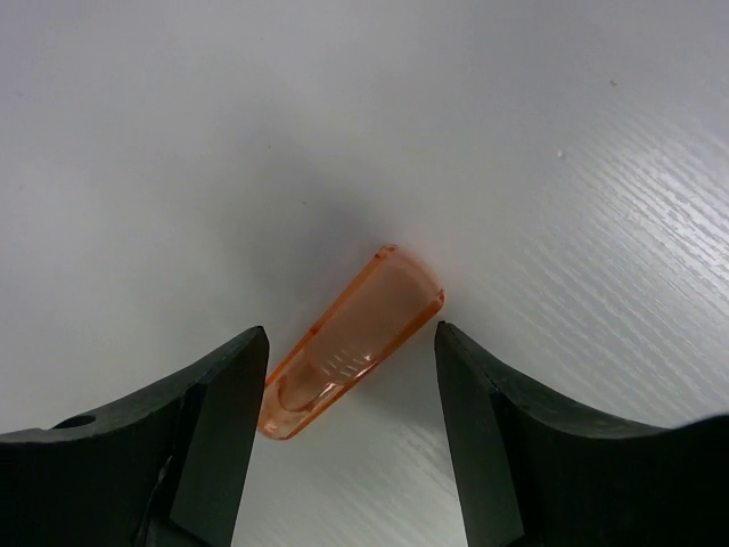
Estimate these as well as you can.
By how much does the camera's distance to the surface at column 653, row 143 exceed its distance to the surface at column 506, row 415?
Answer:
About 5.0 centimetres
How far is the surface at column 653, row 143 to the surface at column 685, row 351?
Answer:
About 6.2 centimetres
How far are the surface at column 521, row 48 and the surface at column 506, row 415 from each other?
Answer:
About 11.1 centimetres
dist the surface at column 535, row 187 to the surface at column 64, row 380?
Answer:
About 20.2 centimetres
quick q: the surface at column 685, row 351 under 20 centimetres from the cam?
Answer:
Yes
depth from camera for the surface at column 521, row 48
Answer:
About 13.5 centimetres
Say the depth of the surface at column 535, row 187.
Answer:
About 13.7 centimetres
